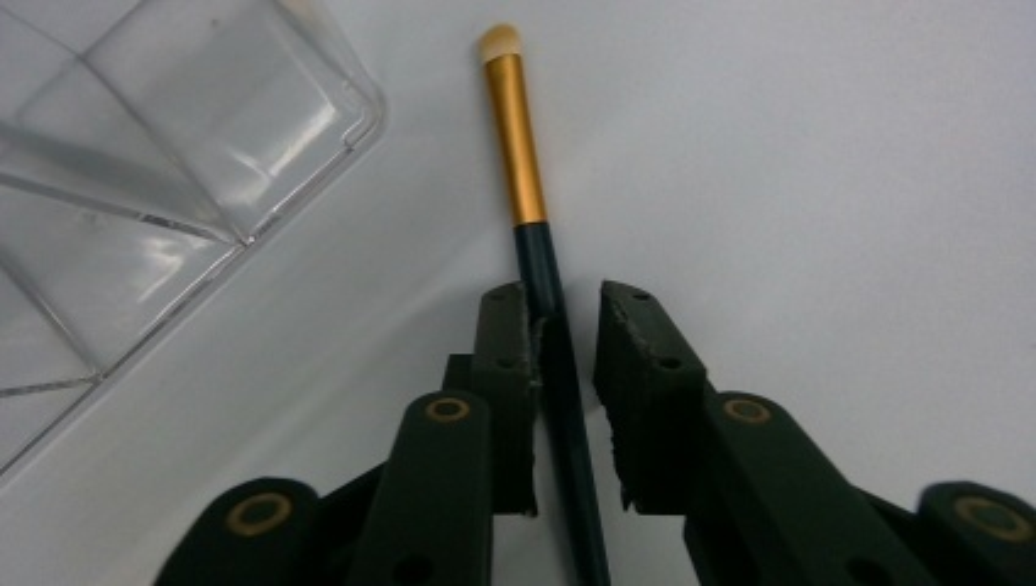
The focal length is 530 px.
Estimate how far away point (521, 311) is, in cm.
8.3
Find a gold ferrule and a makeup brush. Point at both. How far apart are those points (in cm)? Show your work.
Gold ferrule: at (504, 79), depth ≈ 10.7 cm
Makeup brush: at (502, 42), depth ≈ 10.9 cm
Offset in the image plane ≈ 0.8 cm
Depth offset = 10.9 - 10.7 = 0.2 cm
Total distance = √(offset in the image plane² + depth offset²) = √(0.8² + 0.2²) = 0.8 cm
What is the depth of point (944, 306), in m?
0.108
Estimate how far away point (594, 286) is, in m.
0.109
